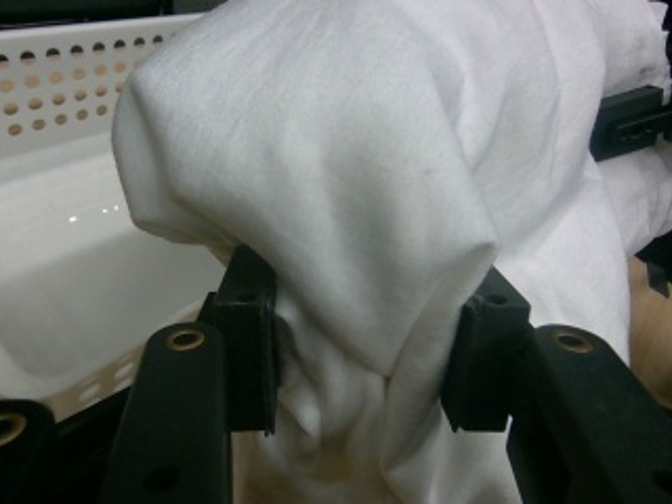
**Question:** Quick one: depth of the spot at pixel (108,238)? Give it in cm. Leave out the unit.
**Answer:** 27.8

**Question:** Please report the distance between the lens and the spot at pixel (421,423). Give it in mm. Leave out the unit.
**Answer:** 87

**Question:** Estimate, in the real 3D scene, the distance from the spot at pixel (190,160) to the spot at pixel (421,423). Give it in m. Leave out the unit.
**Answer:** 0.065

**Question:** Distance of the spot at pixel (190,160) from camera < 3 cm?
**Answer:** Nope.

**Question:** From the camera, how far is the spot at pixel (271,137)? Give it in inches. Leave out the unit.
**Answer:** 3.1

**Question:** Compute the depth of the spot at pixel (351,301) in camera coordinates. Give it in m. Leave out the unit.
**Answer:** 0.082

